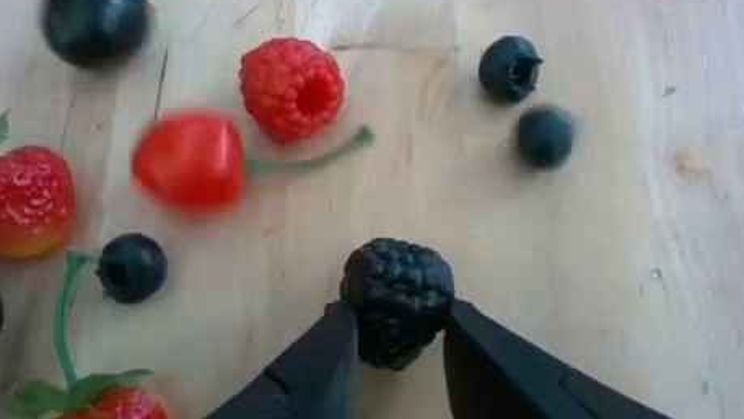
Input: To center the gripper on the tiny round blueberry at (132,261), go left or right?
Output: Left
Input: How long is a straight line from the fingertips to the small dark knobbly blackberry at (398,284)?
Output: 0.011 meters
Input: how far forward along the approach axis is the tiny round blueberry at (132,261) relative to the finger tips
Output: 0.012 meters
